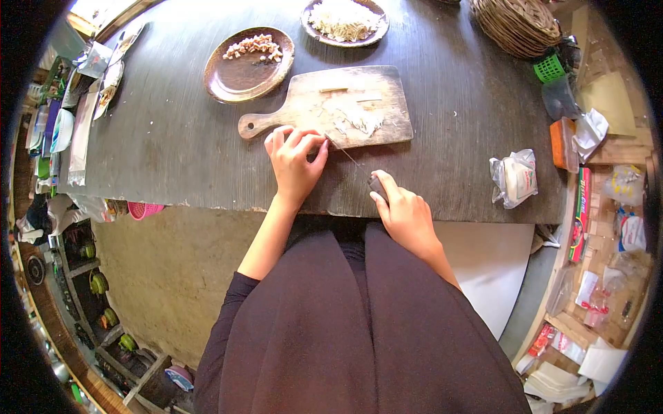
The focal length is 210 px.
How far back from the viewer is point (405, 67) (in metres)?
0.366

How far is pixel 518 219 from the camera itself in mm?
435

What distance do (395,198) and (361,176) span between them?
0.335ft

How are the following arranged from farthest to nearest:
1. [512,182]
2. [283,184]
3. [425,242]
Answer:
[512,182] > [283,184] > [425,242]

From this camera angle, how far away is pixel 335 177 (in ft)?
1.270

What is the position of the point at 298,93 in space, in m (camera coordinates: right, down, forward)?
(-0.067, -0.204, 0.349)

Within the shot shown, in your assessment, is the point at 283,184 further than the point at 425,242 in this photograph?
Yes

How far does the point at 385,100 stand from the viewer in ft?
1.178

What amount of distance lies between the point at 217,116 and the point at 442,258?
19.18 inches

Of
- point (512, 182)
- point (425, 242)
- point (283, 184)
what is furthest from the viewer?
point (512, 182)

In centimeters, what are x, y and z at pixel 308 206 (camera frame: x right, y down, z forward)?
(-4.9, 0.4, 39.4)

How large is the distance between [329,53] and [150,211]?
1.638 metres

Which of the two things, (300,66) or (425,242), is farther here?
(300,66)

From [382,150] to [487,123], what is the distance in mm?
291

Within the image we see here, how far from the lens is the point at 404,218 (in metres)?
0.292

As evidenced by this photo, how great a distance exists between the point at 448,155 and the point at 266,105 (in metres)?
0.377

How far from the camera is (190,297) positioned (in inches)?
55.87

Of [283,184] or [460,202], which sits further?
[460,202]

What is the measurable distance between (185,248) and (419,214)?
5.846 feet

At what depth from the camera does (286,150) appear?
311 mm

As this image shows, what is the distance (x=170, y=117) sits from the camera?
357 mm

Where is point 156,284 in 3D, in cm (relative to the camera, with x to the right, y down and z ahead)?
(-170.3, 76.2, 139.6)

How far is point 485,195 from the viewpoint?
1.315 ft
